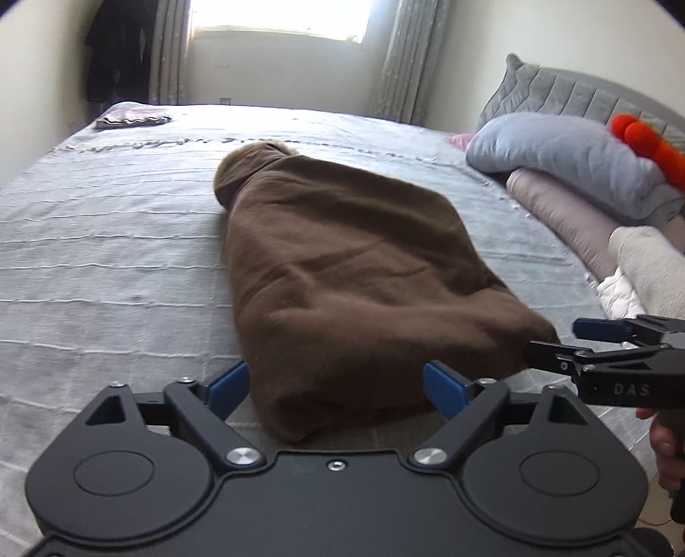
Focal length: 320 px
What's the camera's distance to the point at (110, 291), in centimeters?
30.0
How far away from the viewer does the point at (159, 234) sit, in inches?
15.7
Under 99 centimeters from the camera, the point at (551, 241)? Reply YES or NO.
YES
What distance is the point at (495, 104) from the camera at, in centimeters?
140.0
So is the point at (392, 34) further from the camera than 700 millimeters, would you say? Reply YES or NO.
YES
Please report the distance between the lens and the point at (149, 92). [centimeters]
161.8
